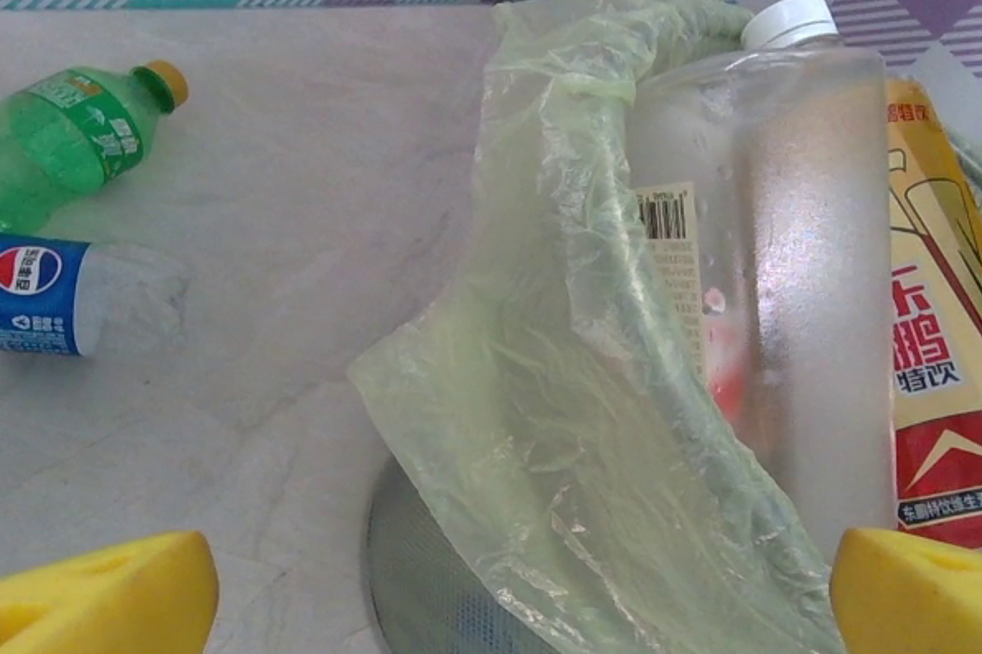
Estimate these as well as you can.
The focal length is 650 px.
After a vertical flip (top swapped with bottom), which half of the image would the blue-labelled bottle seen at (x=74, y=300) be in, right or left? Answer: left
Hit the green bottle seen at (x=74, y=140) from its right side, as seen in the image: would it move toward the picture's middle? Answer: no
